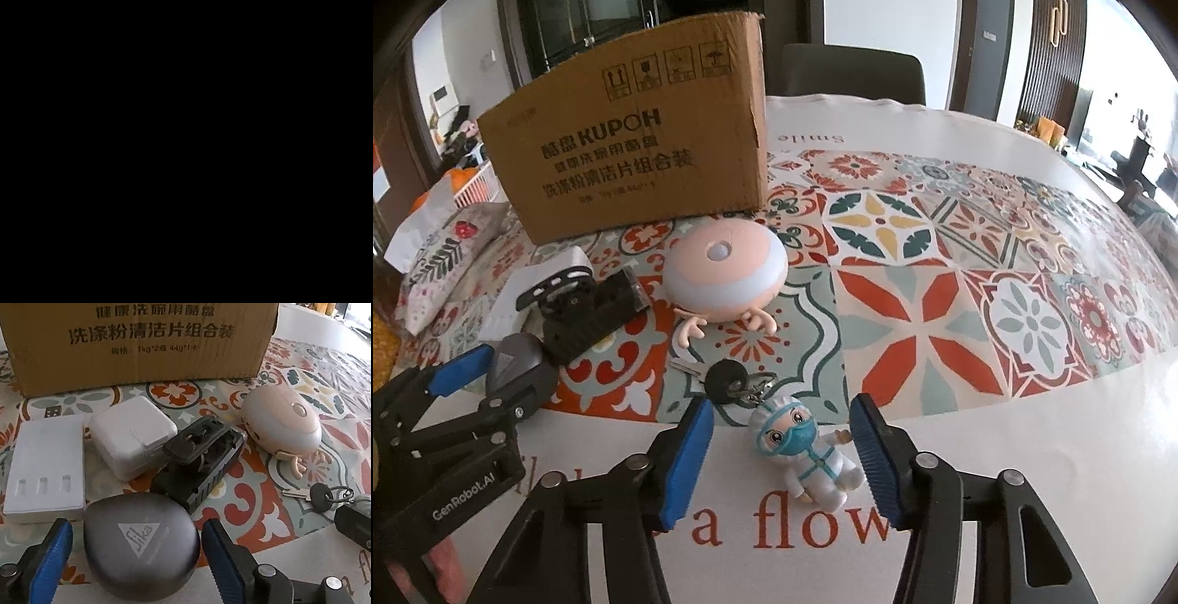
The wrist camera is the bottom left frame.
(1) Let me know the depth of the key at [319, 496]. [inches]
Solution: Roughly 6.2 in.
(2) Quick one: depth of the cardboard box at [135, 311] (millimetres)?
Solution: Roughly 153 mm.
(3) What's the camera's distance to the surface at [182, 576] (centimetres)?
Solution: Roughly 9.6 cm.
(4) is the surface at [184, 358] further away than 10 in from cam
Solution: Nope.
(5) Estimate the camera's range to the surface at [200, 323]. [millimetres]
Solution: Roughly 175 mm.
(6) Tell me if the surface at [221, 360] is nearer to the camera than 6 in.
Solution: Nope.
